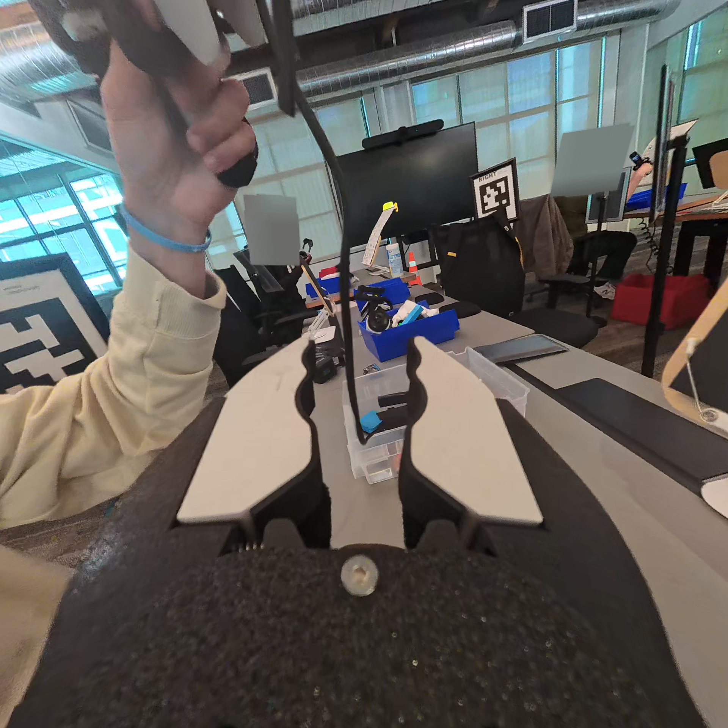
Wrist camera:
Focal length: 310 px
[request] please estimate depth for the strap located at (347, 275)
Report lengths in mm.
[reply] 192 mm.
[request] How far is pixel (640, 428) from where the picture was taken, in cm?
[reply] 48 cm.
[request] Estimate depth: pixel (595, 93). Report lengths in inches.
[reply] 188 in.
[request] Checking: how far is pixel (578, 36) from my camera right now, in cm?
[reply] 405 cm.
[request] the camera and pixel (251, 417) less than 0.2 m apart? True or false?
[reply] True.
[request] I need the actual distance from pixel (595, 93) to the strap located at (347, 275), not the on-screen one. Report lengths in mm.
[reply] 7176 mm.
